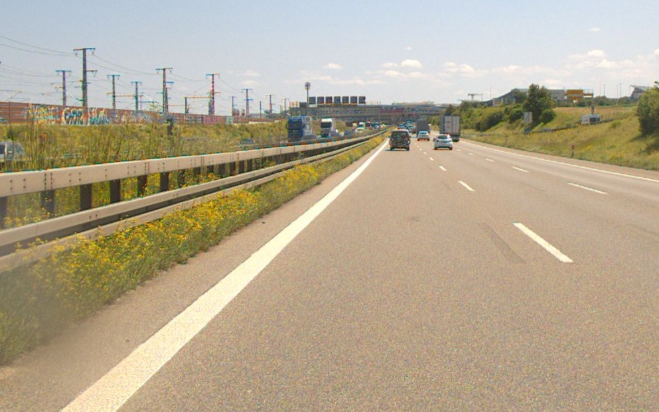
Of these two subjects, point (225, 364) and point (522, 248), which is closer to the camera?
point (225, 364)

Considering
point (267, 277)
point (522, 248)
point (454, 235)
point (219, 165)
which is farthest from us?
point (219, 165)

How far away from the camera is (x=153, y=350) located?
7697 millimetres

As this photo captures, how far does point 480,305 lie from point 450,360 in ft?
8.00

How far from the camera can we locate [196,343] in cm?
799

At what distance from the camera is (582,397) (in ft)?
20.7

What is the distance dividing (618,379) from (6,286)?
465cm

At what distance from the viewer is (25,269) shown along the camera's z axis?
28.1 feet

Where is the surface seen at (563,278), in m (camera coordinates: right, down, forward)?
(2.52, 0.75, 11.50)

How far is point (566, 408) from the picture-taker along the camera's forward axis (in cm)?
611

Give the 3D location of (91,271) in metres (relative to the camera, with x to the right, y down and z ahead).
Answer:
(-2.02, 0.52, 9.44)

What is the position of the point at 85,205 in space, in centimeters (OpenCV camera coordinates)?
(-271, -1, 1227)

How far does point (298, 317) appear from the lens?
9.18 m

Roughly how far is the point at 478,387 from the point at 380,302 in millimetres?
3405

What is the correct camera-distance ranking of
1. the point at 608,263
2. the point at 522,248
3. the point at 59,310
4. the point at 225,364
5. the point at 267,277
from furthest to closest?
1. the point at 522,248
2. the point at 608,263
3. the point at 267,277
4. the point at 59,310
5. the point at 225,364

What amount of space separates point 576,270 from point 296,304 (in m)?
3.96

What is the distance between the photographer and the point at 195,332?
8.45 m

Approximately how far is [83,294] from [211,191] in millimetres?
9165

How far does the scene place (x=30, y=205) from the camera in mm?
11916

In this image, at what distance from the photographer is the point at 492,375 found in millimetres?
6839

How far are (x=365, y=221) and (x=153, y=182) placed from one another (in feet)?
13.2

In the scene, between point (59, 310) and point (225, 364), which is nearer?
point (225, 364)

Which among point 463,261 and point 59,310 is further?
point 463,261
